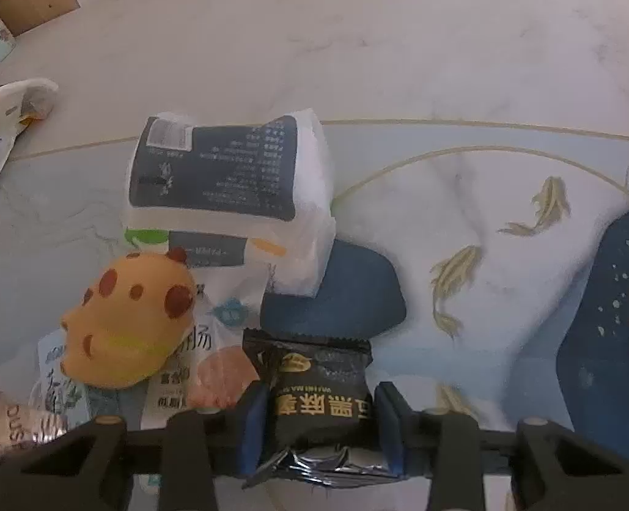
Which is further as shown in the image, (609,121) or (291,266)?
(609,121)

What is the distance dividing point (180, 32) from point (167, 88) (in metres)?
0.096

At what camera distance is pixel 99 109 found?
1.190ft

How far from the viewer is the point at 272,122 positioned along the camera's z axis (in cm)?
20.0

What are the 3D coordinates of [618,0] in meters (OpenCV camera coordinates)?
(0.285, -0.250, 0.312)

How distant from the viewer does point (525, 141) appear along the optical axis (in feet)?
0.807

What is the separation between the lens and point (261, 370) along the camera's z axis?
15.0 cm

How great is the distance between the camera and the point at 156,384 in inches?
8.11

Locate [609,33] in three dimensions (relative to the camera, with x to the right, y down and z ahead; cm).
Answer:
(24.2, -19.0, 28.8)

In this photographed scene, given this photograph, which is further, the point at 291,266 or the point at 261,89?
the point at 261,89

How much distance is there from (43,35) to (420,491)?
717 mm

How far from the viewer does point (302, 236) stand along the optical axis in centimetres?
21.1

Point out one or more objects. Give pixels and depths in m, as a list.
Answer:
- table (395,27): 0.329 m

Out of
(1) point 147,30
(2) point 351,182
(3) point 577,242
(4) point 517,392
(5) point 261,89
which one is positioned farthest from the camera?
(1) point 147,30

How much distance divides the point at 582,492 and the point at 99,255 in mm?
284

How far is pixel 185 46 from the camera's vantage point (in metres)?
0.382

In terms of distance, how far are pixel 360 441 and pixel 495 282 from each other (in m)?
0.114

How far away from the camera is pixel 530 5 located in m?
0.319
